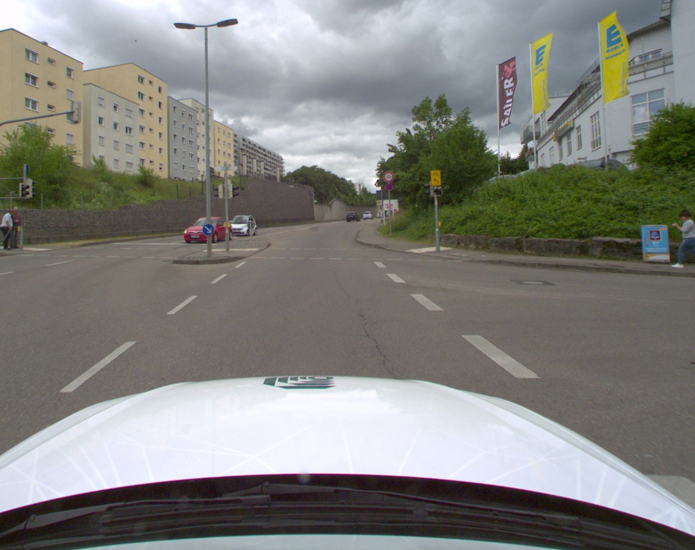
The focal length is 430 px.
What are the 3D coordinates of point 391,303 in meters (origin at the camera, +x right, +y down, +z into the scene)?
(0.71, 0.45, 7.72)

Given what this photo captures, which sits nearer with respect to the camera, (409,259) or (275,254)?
(409,259)

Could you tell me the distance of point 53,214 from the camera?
2161cm

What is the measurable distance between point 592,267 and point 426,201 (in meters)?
13.2

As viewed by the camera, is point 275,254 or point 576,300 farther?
point 275,254

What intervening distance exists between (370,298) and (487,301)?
2.03 m

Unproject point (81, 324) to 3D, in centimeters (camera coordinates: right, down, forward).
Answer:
(-373, 69, 569)

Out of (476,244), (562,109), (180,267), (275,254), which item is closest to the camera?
(180,267)

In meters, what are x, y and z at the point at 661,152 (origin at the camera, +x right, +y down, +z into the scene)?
(12.31, -4.94, 18.28)

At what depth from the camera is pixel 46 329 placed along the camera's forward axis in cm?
556

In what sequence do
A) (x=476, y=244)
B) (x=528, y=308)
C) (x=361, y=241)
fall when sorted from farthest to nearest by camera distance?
(x=361, y=241)
(x=476, y=244)
(x=528, y=308)

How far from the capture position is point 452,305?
7.67m

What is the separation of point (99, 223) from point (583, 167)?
26.5 metres

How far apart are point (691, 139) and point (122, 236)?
27.9 meters

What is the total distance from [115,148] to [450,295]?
60.3 metres

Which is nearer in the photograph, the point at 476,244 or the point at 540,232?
the point at 540,232

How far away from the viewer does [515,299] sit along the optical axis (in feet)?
27.3

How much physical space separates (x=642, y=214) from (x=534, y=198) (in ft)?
11.7

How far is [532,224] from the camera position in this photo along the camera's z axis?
1728 cm

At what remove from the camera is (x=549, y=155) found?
5551 cm

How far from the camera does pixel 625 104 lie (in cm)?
3324

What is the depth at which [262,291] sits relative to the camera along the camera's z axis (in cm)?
862

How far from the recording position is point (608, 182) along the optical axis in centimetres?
1696
